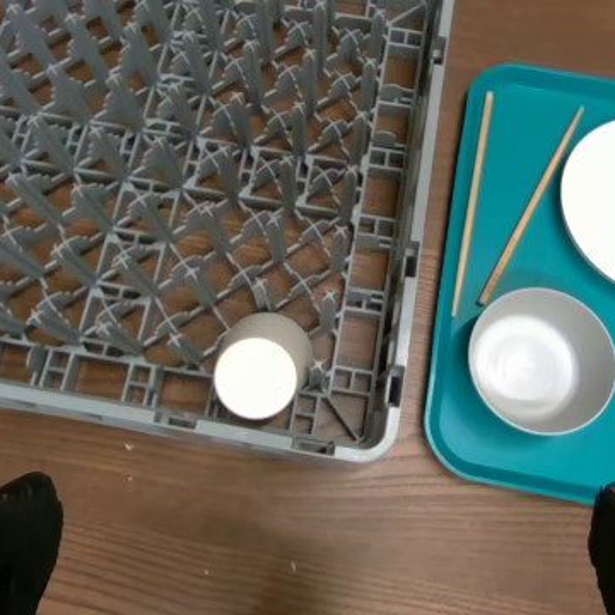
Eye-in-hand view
(1) State the lateral offset of the small cup near 263,361 with respect to the gripper tips. Give it in millimeters. Use a full sentence.
Solution: Measured sideways from the fingers, the position of the small cup near 263,361 is 43 millimetres left.
(2) Report fingertip-to-bowl near 540,356 range. Give it in millimeters. Use a full sentence.
Solution: The gap from the gripper tips to the bowl near 540,356 is around 434 millimetres.
(3) Approach-axis distance from fingertips to the small cup near 263,361, please. Give it in millimeters. Use a full sentence.
Solution: For the fingertips to be even with the small cup near 263,361, the arm must advance 250 millimetres.
